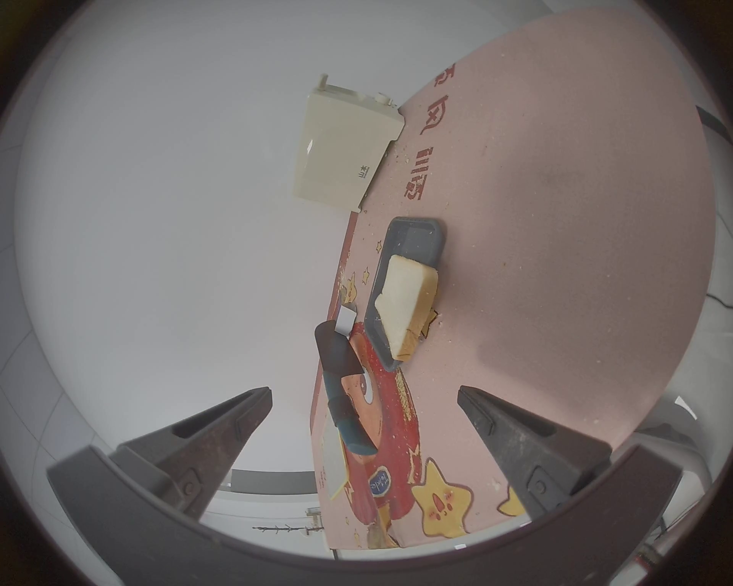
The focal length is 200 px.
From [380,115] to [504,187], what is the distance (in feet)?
0.878

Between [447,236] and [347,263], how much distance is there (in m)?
0.347

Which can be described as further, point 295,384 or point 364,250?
point 295,384

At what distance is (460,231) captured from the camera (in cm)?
14.7

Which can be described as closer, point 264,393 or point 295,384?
point 264,393

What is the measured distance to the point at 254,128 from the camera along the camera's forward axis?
37.3 cm

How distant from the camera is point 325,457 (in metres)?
0.469

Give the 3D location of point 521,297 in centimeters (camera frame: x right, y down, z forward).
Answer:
(8.7, 0.2, 9.5)

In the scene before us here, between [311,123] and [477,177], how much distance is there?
0.952 ft

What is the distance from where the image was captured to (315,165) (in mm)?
330

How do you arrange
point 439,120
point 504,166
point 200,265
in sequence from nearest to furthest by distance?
point 504,166, point 439,120, point 200,265

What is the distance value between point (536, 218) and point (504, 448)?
0.380ft

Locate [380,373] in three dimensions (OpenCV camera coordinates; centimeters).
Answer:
(1.8, 10.3, 24.4)

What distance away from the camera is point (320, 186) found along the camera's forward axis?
1.229ft

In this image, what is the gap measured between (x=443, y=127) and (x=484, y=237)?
0.151 metres

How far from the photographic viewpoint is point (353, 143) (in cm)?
29.6

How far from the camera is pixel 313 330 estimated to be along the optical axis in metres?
0.671

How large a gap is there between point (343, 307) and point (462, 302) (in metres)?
0.253

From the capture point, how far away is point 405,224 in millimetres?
215

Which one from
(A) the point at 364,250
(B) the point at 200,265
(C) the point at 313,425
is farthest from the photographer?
(C) the point at 313,425

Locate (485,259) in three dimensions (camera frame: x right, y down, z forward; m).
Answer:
(0.081, -0.022, 0.123)

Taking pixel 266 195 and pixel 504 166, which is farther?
pixel 266 195

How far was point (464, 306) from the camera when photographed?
0.447 feet
